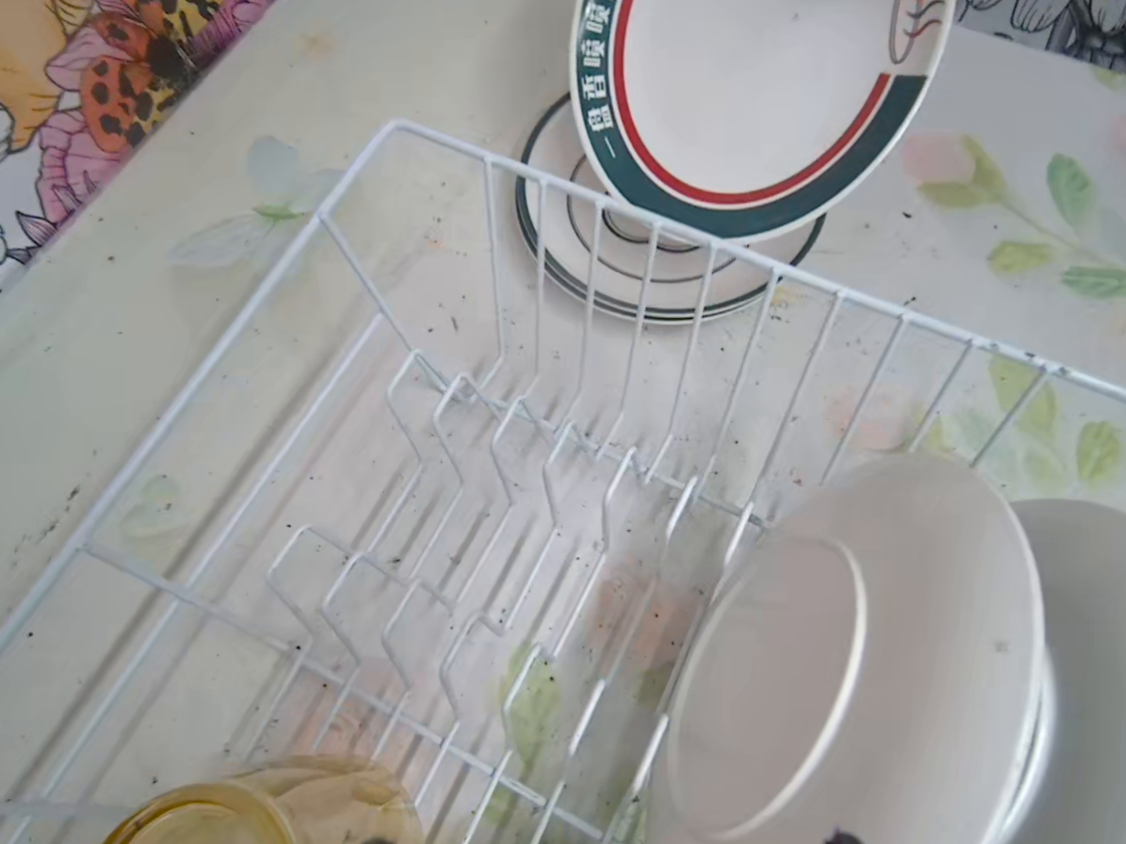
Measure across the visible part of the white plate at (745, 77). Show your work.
Physical size ≈ 16.4 cm
Edges: (570, 56), (920, 100)
Apparent size = √((920 − 570)² + (100 − 56)²) = 353 px
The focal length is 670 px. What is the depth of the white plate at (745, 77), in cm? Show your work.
Depth = focal length × physical size / apparent size = 670 × 16.4 / 353 = 31.1 cm
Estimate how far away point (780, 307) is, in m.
0.387
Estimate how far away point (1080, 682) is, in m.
0.176
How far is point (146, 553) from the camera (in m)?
0.344
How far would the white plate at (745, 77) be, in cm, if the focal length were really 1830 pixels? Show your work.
Depth = focal length × physical size / apparent size = 1830 × 16.4 / 353 = 85.0 cm
